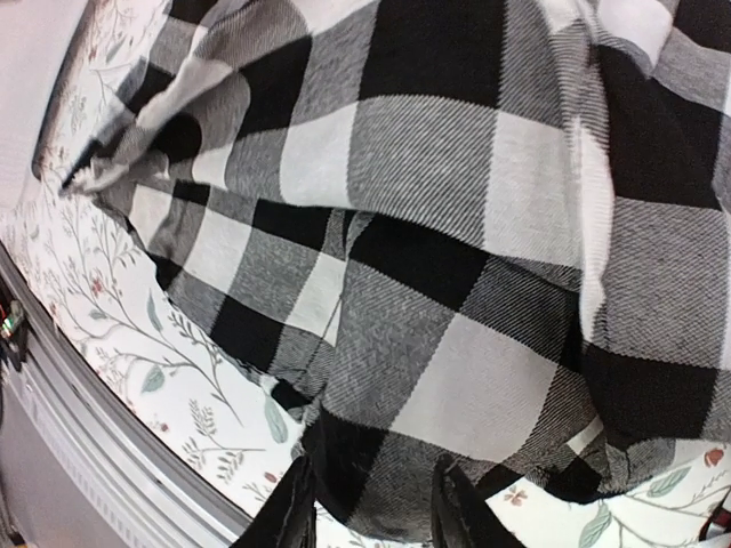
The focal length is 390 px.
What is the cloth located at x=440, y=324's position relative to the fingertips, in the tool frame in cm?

2.0 centimeters right / 2.6 centimeters up / 3.2 centimeters forward

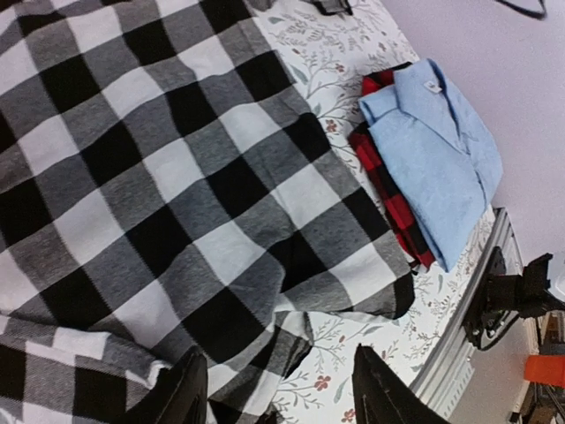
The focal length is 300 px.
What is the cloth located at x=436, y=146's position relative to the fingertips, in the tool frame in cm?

17.6 centimeters right / 1.9 centimeters up / 24.3 centimeters forward

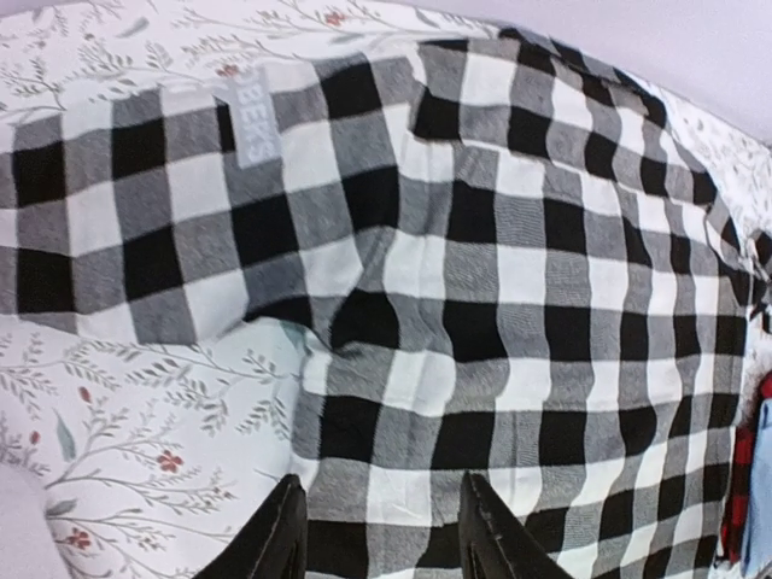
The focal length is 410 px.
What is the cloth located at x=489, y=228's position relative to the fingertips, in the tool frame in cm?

7.0 centimeters right / 0.6 centimeters up / 19.4 centimeters forward

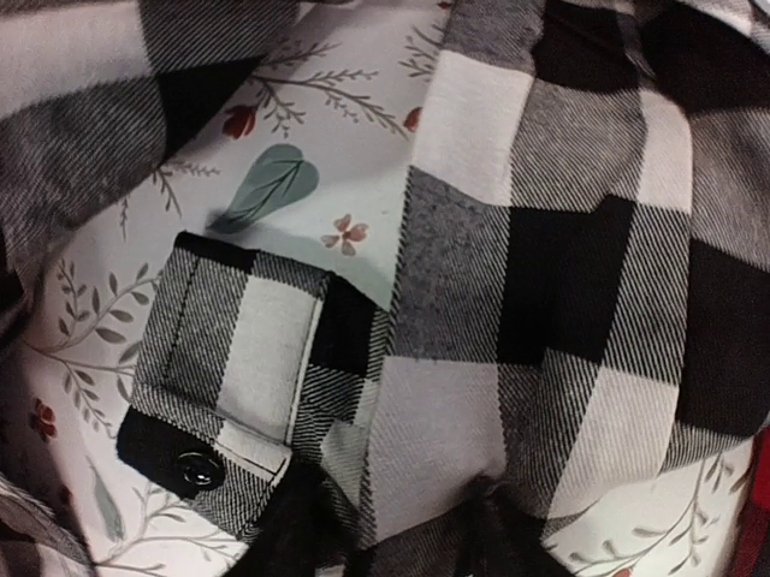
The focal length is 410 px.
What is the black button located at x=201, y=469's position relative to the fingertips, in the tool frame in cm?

4.7 centimeters left / 0.9 centimeters up / 0.2 centimeters back

